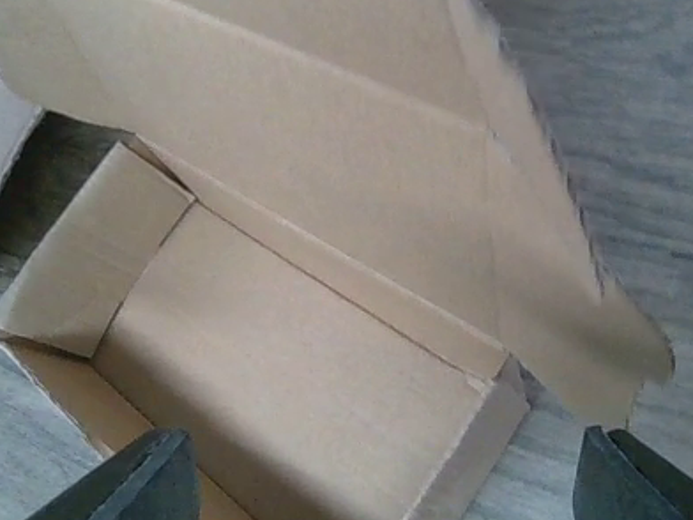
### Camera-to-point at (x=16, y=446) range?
About 31.6 cm

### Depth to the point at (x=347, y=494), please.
About 25.1 cm

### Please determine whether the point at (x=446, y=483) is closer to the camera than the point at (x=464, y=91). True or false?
False

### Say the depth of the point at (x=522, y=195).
About 11.5 cm

